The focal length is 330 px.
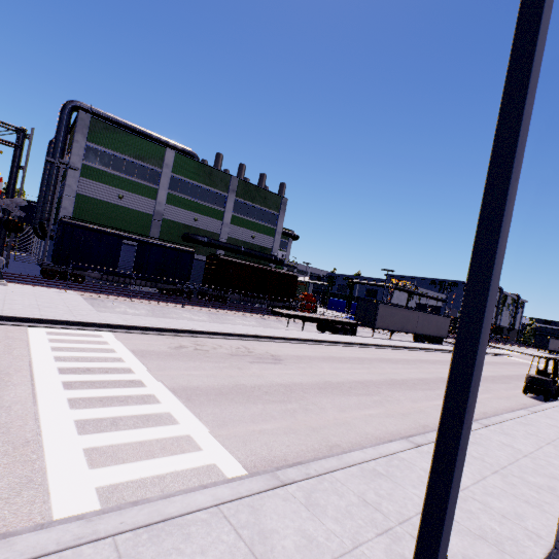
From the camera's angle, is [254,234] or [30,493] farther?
[254,234]

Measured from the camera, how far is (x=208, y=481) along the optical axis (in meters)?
4.96

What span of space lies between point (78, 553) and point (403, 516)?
4136mm

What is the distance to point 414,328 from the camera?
125 feet

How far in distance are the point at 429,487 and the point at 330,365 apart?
1329cm

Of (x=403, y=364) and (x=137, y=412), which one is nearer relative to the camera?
(x=137, y=412)

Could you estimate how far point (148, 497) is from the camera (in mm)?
4221

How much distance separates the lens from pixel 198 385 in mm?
9161

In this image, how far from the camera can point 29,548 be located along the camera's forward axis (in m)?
2.91

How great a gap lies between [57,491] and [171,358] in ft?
24.0

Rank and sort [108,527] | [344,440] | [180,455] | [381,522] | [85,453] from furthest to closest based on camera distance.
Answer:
[344,440], [180,455], [85,453], [381,522], [108,527]

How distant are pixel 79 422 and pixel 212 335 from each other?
11.2 meters

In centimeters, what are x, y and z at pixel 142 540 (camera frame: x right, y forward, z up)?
(-143, 331, -273)

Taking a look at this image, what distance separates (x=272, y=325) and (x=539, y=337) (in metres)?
74.8

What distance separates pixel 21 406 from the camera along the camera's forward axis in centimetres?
597

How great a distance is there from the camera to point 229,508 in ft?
13.4

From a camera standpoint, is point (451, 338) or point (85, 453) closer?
point (85, 453)

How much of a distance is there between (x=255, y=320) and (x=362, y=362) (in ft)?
40.9

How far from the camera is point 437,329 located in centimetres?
4134

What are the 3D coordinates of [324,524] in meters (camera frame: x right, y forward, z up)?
(0.57, 4.19, -3.14)

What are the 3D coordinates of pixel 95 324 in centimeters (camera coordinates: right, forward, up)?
(-778, 1343, -192)

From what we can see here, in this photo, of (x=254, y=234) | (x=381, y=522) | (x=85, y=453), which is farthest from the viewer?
(x=254, y=234)

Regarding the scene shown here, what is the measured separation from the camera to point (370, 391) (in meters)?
12.4
